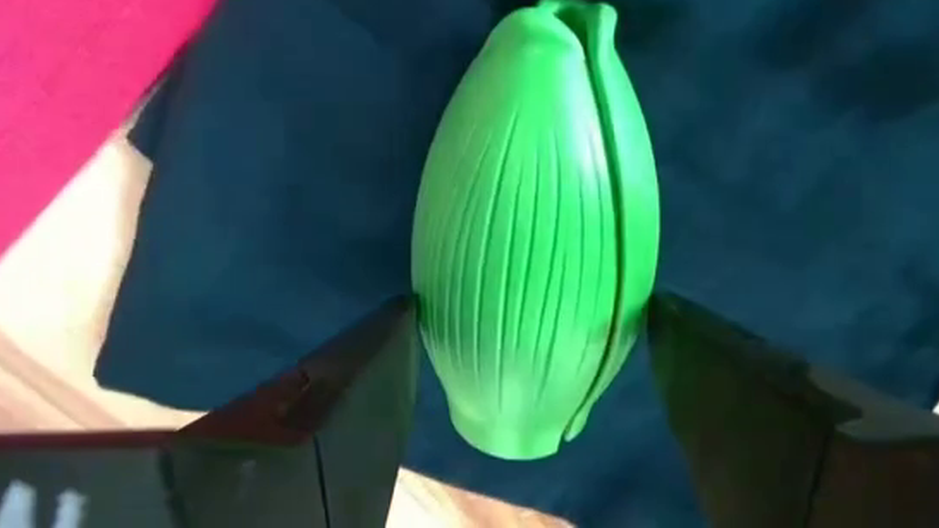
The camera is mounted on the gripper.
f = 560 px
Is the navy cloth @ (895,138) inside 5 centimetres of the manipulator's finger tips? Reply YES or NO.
NO

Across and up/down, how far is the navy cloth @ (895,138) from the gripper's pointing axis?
right by 7.9 centimetres / up by 3.0 centimetres

